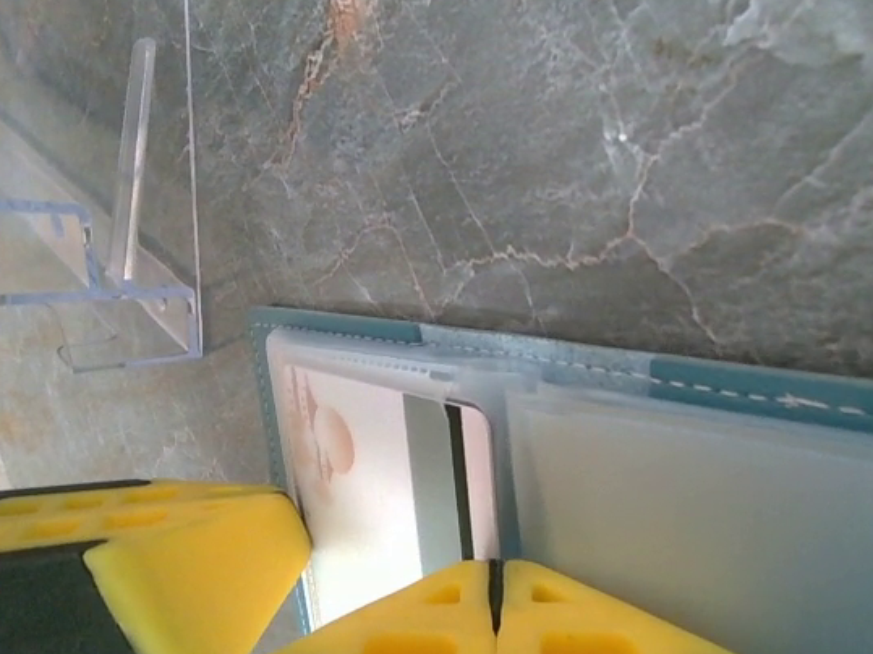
Are the gripper fingertips closer than 1.6 centimetres to the white card at (365, 475)? (Y/N)

N

Are the gripper fingertips closer than 20 centimetres to the tray at (122, 264)? (Y/N)

Y

